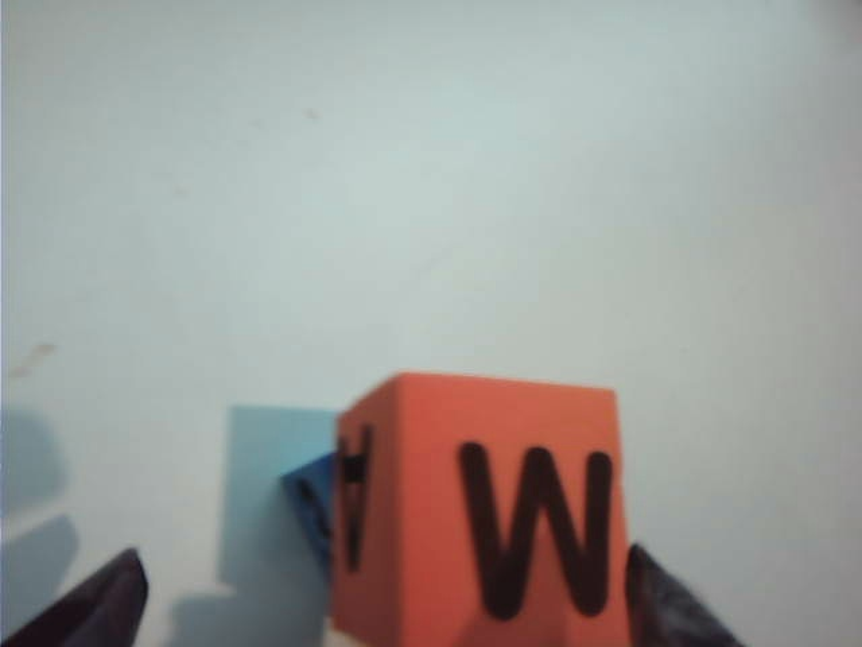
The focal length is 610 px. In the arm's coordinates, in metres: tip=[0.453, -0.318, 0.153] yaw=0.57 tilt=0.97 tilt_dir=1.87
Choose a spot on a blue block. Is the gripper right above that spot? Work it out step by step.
Blue block: pixel (313, 504)
Going straight down, the gripper lands at: (275, 578)
Gap right in the image ≈ 0.004 m
Gap up in the image ≈ 0.019 m
Image right, in the arm's axes = (cos(yaw), sin(yaw)) = (cos(0.57), sin(0.57)) = (0.842, 0.540)
Image up, in the arm's axes = (-sin(yaw), cos(yaw)) = (-0.540, 0.842)
Move = gap right × image right + gap up × image up = 0.004 × (0.842, 0.540) + 0.019 × (-0.540, 0.842) = (-0.007, 0.018) m
Goal = tip + move = (0.453, -0.318) + (-0.007, 0.018) = (0.446, -0.300) m
Distance to move = √((-0.007)² + 0.018²) = 0.019 m
Lined up (within 0.02 m)? 0.019 < 0.02, so yes
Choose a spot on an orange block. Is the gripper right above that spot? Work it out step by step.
Orange block: pixel (484, 527)
Going straight down, the gripper lands at: (275, 578)
Gap right in the image ≈ 0.021 m
Gap up in the image ≈ 0.008 m
Image right, in the arm's axes = (cos(yaw), sin(yaw)) = (cos(0.57), sin(0.57)) = (0.842, 0.540)
Image up, in the arm's axes = (-sin(yaw), cos(yaw)) = (-0.540, 0.842)
Move = gap right × image right + gap up × image up = 0.021 × (0.842, 0.540) + 0.008 × (-0.540, 0.842) = (0.013, 0.018) m
Goal = tip + move = (0.453, -0.318) + (0.013, 0.018) = (0.466, -0.300) m
Distance to move = √(0.013² + 0.018²) = 0.022 m
Lined up (within 0.02 m)? 0.022 ≥ 0.02, so no
